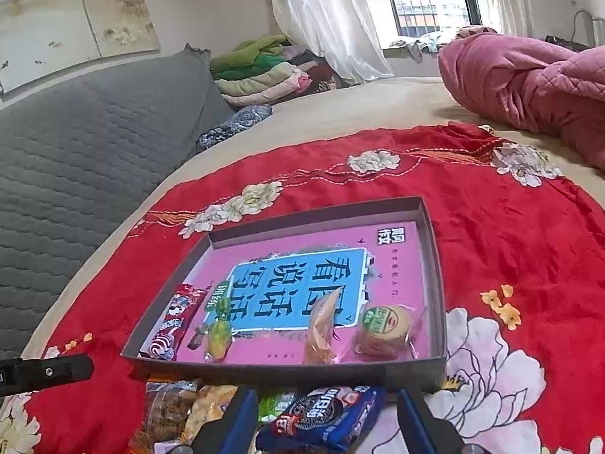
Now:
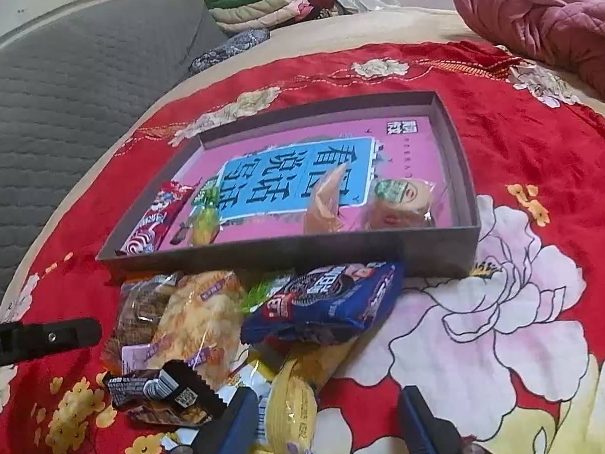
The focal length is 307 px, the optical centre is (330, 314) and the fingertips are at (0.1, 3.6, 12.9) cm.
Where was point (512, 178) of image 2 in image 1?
[489, 284]
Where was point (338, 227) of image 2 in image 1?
[331, 357]
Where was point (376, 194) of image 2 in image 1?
[364, 323]
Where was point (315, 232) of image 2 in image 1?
[312, 363]
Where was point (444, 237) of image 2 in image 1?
[418, 364]
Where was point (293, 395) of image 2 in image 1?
out of view
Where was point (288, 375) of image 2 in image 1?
out of view
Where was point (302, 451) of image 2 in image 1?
out of view
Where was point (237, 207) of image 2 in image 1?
[246, 319]
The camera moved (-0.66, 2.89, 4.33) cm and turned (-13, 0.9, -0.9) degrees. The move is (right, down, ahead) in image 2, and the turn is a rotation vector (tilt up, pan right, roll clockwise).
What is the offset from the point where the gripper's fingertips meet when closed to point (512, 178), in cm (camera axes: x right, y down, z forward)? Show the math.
Same point in image 1: (489, 284)
Lens distortion: too large to triangulate
Estimated depth ≈ 20.0 cm
Right of the camera ≈ 14.9 cm
Down from the camera ≈ -11.1 cm
Offset = (right, down, depth) − fingertips = (14.9, -11.1, 20.0) − (0.1, 3.6, 12.9) = (14.8, -14.7, 7.1) cm
Between the fingers? no
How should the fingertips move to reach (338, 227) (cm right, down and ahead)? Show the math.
Same point in image 1: (331, 357)
Lens distortion: small
Corrected for the turn = (331, 357) rotated by (13, -0.9, 0.9) degrees = (326, 287)
Parallax in y = 287 − 227 = 60 px
Pixels from centre = 287 − 314 = -27 px
Depth = (focal length × move down − pixels from centre × move ahead) / parallax = (307 × 2.89 − (-27) × 4.33) / 60 = (887.23 − (-116.91)) / 60 = 1004.14 / 60 = 16.7 cm
Right of the camera ≈ 0.5 cm
Down from the camera ≈ -4.9 cm
Offset = (right, down, depth) − fingertips = (0.5, -4.9, 16.7) − (0.1, 3.6, 12.9) = (0.4, -8.5, 3.8) cm
Between the fingers? no
